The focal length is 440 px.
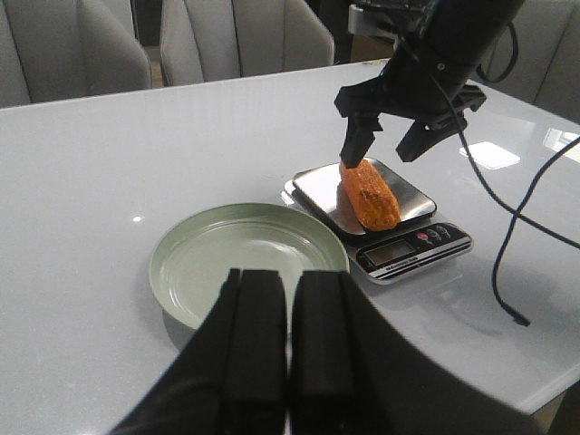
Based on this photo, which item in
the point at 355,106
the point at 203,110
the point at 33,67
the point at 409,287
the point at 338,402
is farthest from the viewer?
the point at 33,67

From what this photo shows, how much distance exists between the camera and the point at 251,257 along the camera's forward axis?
48.3 centimetres

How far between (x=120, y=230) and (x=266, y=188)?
0.639 ft

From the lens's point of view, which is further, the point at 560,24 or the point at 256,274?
the point at 560,24

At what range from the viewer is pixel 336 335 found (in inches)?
3.47

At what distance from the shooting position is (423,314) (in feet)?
1.441

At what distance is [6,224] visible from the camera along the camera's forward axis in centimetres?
52.1

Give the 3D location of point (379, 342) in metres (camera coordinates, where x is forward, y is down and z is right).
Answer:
(0.080, 0.026, 0.016)

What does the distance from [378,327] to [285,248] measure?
0.414 m

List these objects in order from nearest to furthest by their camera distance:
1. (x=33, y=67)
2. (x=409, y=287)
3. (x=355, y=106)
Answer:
(x=355, y=106) < (x=409, y=287) < (x=33, y=67)

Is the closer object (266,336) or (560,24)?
(266,336)

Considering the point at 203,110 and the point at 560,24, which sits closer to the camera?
the point at 203,110

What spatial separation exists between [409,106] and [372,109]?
0.032 metres

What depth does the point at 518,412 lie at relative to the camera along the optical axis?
0.201 feet

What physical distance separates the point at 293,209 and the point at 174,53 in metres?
0.739

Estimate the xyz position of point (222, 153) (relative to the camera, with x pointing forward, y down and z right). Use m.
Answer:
(0.688, -0.068, -0.106)

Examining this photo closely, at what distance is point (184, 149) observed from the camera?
27.18 inches

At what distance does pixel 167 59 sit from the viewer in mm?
1077

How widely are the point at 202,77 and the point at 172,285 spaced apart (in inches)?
34.36

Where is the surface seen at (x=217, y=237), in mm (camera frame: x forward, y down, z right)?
(503, 46, -82)

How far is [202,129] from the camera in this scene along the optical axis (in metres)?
0.757

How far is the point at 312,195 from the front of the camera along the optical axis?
53.1cm
